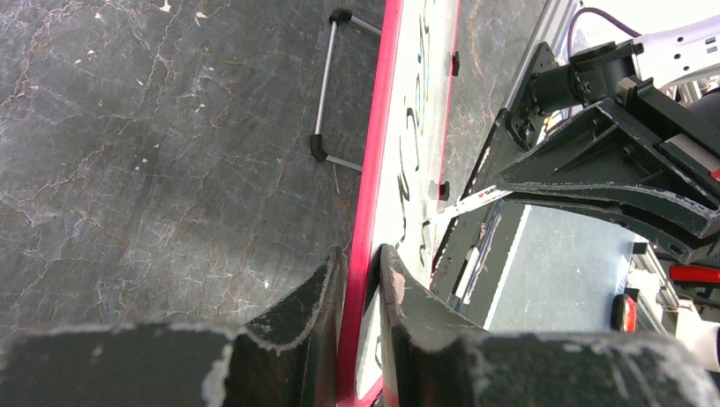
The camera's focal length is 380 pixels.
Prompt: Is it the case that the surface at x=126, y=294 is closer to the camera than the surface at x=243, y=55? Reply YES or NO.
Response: YES.

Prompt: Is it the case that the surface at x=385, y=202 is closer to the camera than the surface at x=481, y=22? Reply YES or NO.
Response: YES.

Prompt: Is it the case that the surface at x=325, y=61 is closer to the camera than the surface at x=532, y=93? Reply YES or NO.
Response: YES.

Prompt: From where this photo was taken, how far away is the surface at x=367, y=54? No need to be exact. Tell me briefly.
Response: Approximately 40 cm.

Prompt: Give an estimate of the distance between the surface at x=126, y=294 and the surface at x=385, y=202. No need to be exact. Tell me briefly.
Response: It comes to 21 cm.

